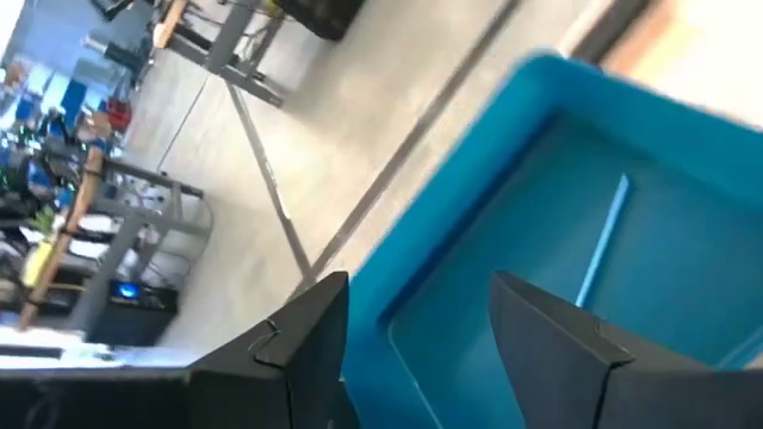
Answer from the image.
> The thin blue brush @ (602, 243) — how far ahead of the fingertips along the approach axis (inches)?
4.9 inches.
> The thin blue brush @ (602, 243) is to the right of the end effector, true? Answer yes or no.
Yes.
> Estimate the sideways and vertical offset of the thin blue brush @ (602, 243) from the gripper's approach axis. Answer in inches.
Right by 4.9 inches, then down by 1.6 inches.
